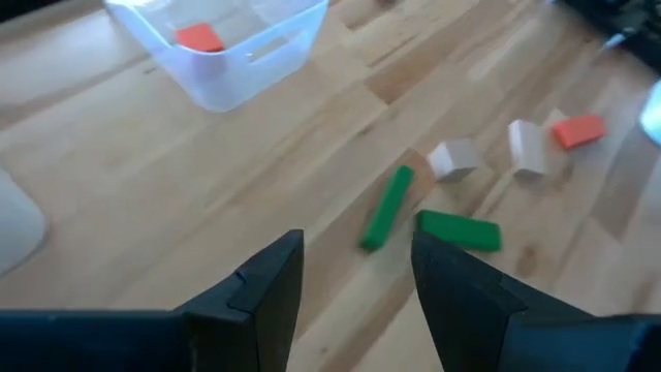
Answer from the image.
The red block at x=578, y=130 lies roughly 389 mm from the fingertips.
